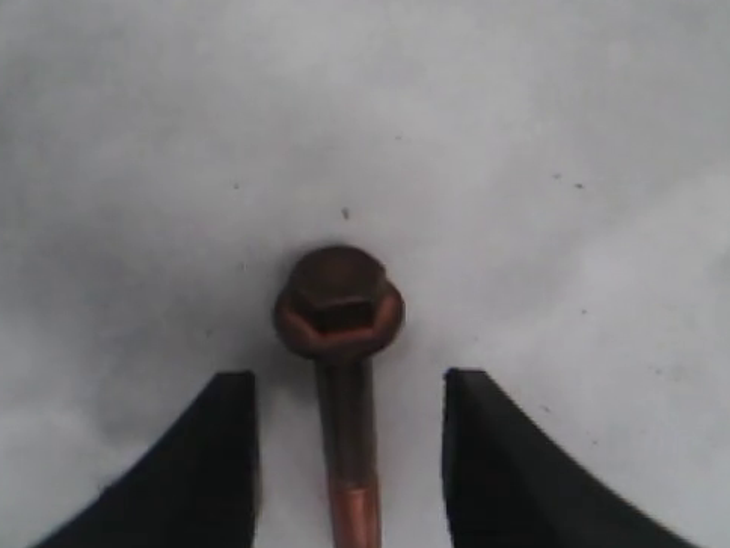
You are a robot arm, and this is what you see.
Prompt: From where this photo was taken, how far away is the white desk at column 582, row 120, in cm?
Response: roughly 13.4 cm

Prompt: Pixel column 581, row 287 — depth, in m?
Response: roughly 0.156 m

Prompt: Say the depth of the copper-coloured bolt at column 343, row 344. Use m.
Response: roughly 0.121 m

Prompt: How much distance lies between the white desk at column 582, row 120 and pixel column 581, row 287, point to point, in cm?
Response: roughly 3.8 cm

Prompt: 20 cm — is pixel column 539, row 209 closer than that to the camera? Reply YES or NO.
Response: YES

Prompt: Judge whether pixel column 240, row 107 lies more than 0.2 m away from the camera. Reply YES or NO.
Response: NO

